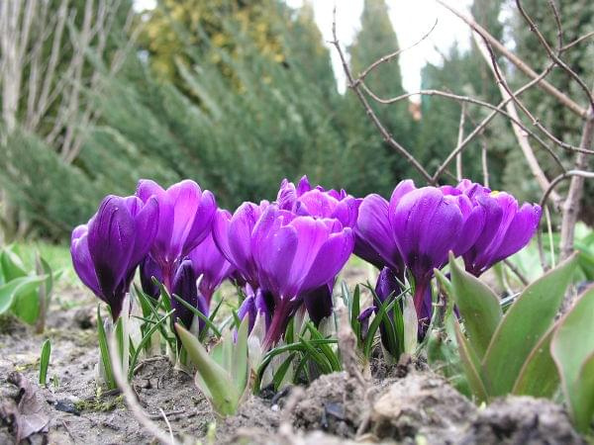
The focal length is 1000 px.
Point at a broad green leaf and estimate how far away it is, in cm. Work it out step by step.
Pixel: (524, 328)
Edges: (487, 390), (572, 256)
Size in the image = sqrt((572 - 487)^2 + (390 - 256)^2) = 159 px
Real size ≈ 5.9 cm
Depth = focal length * real size / size in the image = 1000 * 5.9 / 159 = 37.1 cm
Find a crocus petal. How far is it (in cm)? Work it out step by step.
Pixel: (111, 244)
Edges: (110, 302), (113, 196)
Size in the image = sqrt((113 - 110)^2 + (302 - 196)^2) = 106 px
Real size ≈ 4.6 cm
Depth = focal length * real size / size in the image = 1000 * 4.6 / 106 = 43.4 cm
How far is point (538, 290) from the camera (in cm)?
37.2
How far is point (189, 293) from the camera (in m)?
0.466
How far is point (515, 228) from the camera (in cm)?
45.5
